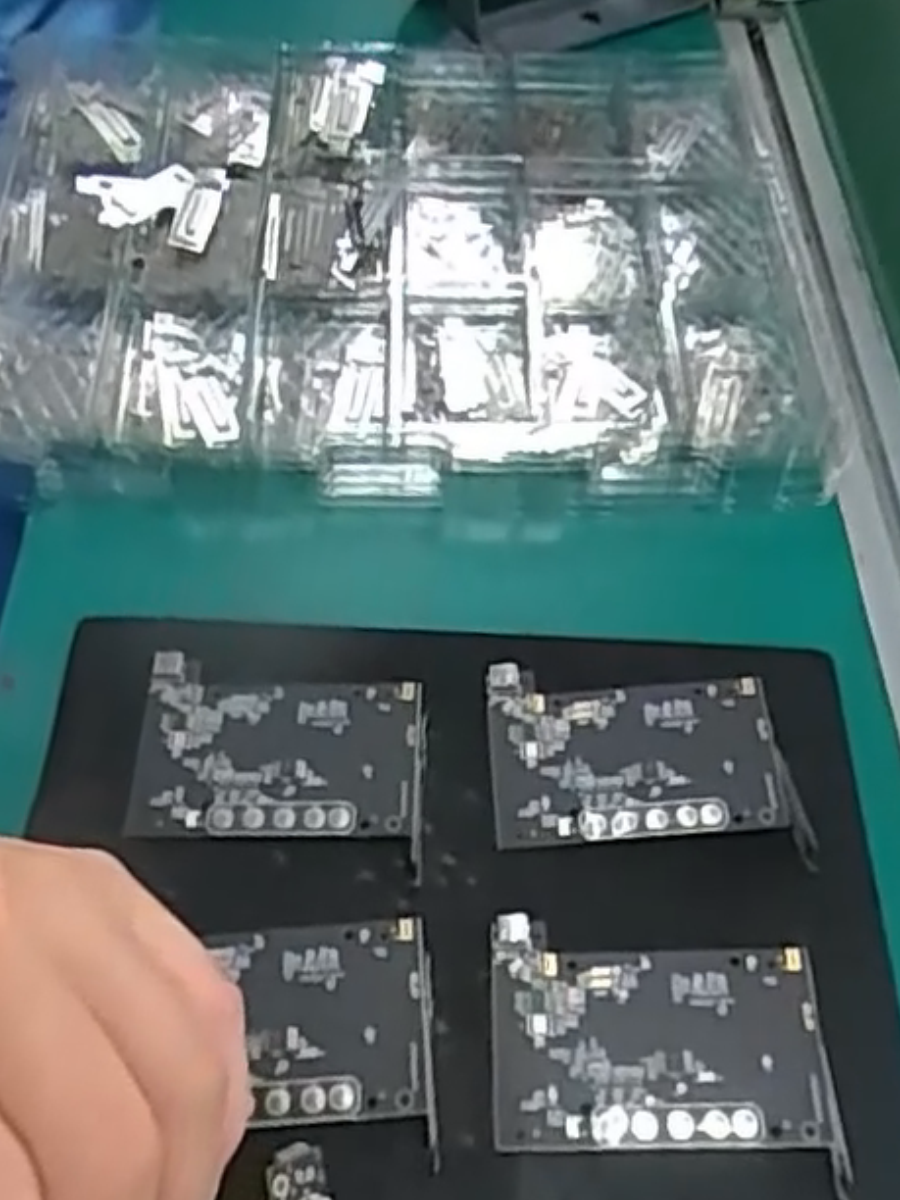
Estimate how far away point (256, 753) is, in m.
0.36
